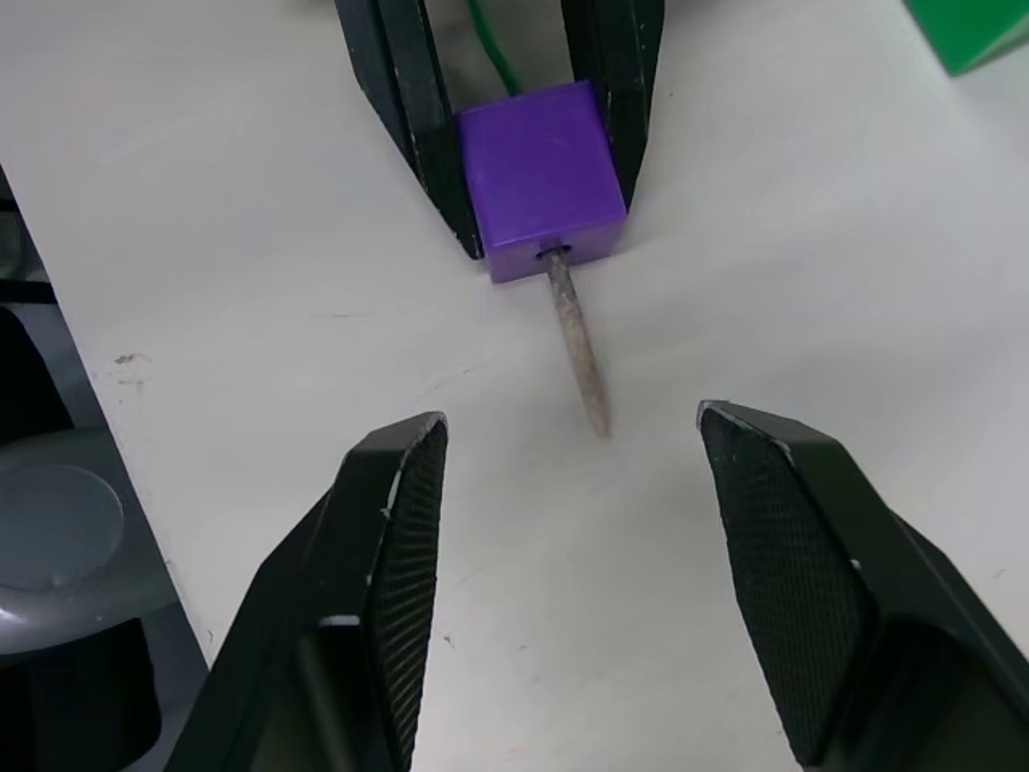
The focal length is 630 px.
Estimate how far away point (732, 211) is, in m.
0.14
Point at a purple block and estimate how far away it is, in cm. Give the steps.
Location: (541, 177)
Opposite edges: (521, 97), (558, 245)
Apparent size = √((558 − 521)² + (245 − 97)²) = 153 px
True size ≈ 3.0 cm
Distance from the camera = focal length × true size ÷ apparent size = 630 × 3.0 ÷ 153 = 12.4 cm
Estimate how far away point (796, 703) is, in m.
0.07
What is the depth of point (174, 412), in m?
0.14
